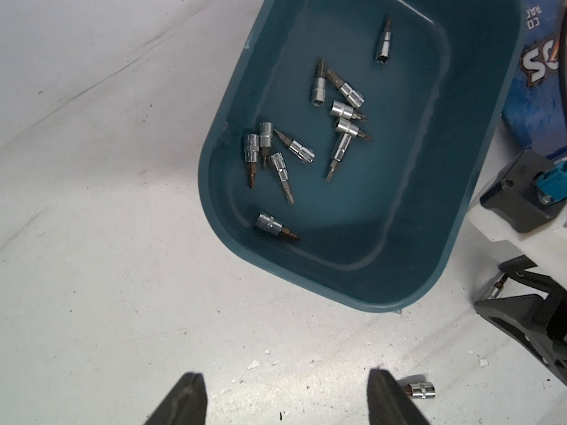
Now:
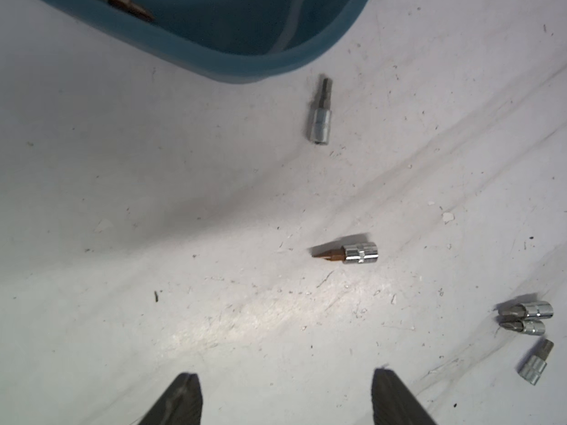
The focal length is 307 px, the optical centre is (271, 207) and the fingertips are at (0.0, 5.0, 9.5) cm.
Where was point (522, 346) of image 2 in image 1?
out of view
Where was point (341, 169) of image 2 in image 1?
[408, 327]
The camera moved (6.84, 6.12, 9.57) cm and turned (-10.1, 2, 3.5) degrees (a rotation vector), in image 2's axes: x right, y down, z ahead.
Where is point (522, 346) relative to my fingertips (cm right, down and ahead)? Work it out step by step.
Same point in image 1: out of view, so can't triangulate
Depth by eye ≈ 22.8 cm
Right of the camera ≈ 18.6 cm
Down from the camera ≈ 9.7 cm
From the fingertips = (right, down, depth) - fingertips = (18.6, 9.7, 22.8) - (0.0, 5.0, 9.5) = (18.6, 4.7, 13.3) cm
Would closing now pinch that exact spot? no
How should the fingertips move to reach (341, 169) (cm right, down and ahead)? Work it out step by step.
Same point in image 1: (408, 327)
Lens distortion: small, but non-square pixels can throw off triangulation
Depth by eye ≈ 17.7 cm
Right of the camera = (x - centre x) × depth / focal length = (341 - 271) × 17.7 / 307 = 4.0 cm
Down from the camera = (y - centre y) × depth / focal length = (169 - 207) × 17.7 / 307 = -2.2 cm
From the fingertips = (right, down, depth) - fingertips = (4.0, -2.2, 17.7) - (0.0, 5.0, 9.5) = (4.0, -7.2, 8.2) cm
Would closing now pinch that exact spot? no
